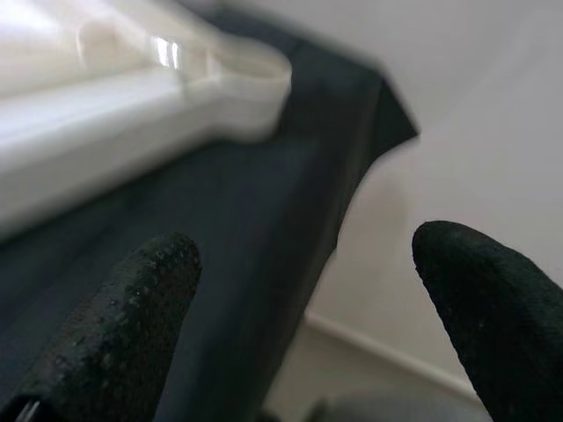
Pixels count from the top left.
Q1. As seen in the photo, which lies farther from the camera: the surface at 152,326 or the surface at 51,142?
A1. the surface at 51,142

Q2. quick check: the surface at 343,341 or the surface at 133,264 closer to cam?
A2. the surface at 133,264

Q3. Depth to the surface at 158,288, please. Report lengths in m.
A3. around 0.073 m

